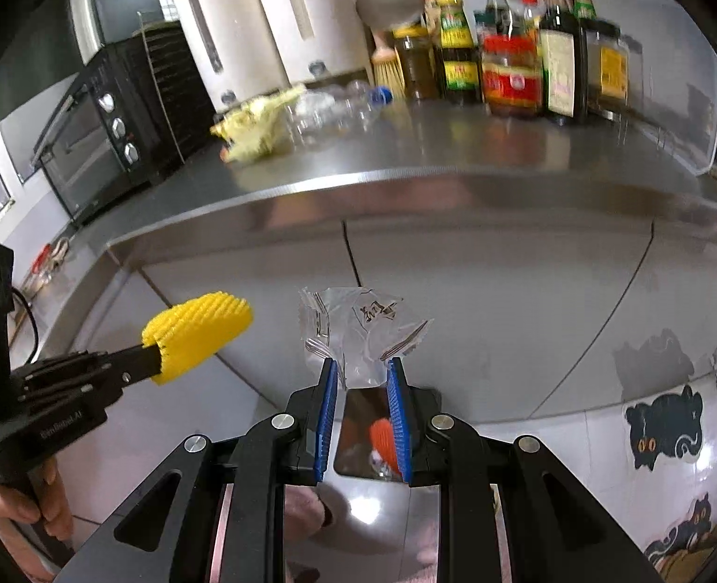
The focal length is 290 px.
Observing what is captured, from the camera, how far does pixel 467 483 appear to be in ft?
0.174

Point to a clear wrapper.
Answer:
[360, 327]

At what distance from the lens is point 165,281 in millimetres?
401

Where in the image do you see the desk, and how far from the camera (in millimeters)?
[407,144], 255 millimeters

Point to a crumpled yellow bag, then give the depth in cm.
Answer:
[257,125], 27.6 cm

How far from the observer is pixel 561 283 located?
11.36 inches

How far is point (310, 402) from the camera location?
9.3 centimetres

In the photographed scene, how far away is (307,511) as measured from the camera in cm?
53.7

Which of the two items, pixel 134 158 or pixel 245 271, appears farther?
pixel 134 158

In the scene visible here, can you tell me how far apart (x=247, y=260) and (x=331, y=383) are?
0.279 meters

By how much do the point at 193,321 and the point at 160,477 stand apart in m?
0.133

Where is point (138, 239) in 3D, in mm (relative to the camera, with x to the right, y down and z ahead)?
(-286, -70, 290)

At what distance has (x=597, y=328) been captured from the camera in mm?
341

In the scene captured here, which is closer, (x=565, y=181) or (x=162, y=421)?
(x=565, y=181)

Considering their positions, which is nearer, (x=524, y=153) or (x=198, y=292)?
(x=524, y=153)

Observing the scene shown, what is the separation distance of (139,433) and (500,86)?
2.493 feet

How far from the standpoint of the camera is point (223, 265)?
1.153 feet

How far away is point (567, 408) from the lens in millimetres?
620

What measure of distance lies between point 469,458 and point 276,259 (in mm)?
309

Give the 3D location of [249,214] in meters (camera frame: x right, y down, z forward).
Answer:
(-0.102, -0.072, 0.249)
